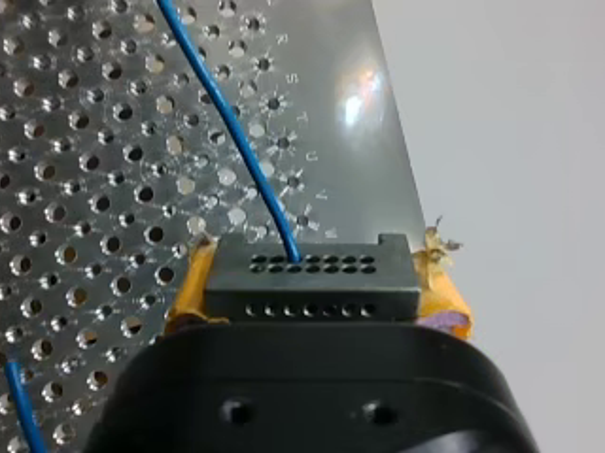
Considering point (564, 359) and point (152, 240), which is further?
point (564, 359)

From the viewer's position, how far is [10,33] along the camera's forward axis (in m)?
0.265

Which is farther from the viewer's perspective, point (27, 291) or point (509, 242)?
point (509, 242)

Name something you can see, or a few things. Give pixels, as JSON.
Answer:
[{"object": "black connector", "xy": [312, 276]}]

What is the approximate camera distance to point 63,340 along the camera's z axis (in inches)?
10.31

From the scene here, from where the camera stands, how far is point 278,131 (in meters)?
0.280

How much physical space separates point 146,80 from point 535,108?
0.202 meters

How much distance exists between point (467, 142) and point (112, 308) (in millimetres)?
197

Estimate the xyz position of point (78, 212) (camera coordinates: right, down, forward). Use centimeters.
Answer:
(-10.4, -0.7, 26.5)

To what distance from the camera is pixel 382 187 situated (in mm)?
286

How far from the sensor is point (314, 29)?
0.937ft

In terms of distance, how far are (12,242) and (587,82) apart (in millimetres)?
303

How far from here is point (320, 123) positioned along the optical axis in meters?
0.284

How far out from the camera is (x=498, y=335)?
298mm

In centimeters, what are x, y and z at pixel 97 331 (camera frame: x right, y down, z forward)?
(-9.5, 4.9, 26.4)

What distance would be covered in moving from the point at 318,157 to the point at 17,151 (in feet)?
0.459

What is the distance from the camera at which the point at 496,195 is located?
0.300m

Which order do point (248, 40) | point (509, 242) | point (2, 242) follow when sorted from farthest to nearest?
point (509, 242)
point (248, 40)
point (2, 242)
